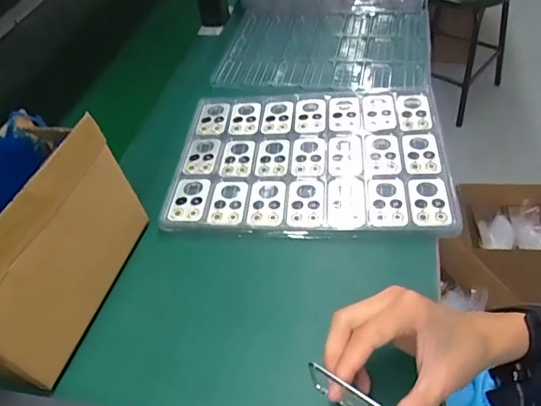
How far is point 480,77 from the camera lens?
2.01m

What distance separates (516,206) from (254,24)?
896 millimetres

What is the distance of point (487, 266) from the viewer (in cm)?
110.4

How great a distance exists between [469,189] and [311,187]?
2.775 ft

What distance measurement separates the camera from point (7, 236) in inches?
13.07

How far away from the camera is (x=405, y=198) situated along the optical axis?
0.49 metres

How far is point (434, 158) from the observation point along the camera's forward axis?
52.5cm

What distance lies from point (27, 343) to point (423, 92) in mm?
520

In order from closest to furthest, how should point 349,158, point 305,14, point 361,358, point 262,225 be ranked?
point 361,358 → point 262,225 → point 349,158 → point 305,14

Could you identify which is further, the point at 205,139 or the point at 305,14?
the point at 305,14

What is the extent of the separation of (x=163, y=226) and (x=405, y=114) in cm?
32.9

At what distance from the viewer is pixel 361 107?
58.7 cm

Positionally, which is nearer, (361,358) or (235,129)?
(361,358)

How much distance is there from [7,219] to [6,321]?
2.94 inches

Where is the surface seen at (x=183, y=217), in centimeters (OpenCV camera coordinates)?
(-9.4, 1.6, 49.7)

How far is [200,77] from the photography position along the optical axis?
85.7cm

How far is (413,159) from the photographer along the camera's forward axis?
52.5 centimetres

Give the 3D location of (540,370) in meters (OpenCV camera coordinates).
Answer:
(0.212, 0.131, 0.354)

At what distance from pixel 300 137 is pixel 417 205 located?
0.553 ft

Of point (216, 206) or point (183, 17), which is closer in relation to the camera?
point (216, 206)

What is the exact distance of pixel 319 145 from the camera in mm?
551

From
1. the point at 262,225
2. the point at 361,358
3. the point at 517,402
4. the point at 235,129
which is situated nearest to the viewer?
the point at 361,358

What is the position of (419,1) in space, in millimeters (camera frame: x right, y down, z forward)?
(244, -329, 734)
